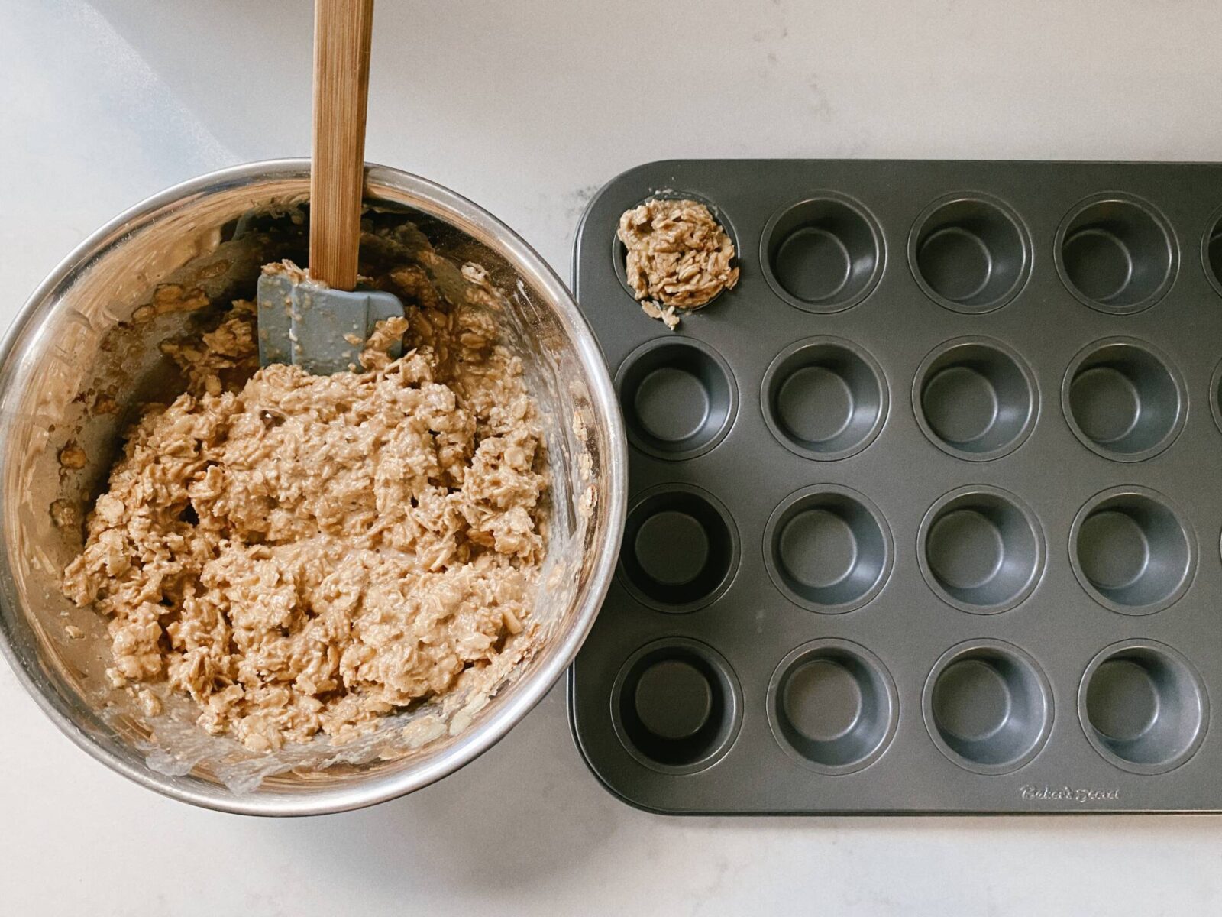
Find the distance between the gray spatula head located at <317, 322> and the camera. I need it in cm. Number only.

36.9

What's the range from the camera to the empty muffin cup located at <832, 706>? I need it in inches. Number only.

16.8

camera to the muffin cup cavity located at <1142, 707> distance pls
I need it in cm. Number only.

43.4

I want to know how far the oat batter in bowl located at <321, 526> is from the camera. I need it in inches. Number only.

14.7

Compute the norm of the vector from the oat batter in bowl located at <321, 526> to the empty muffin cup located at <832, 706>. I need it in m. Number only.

0.211

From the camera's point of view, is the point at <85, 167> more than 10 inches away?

yes

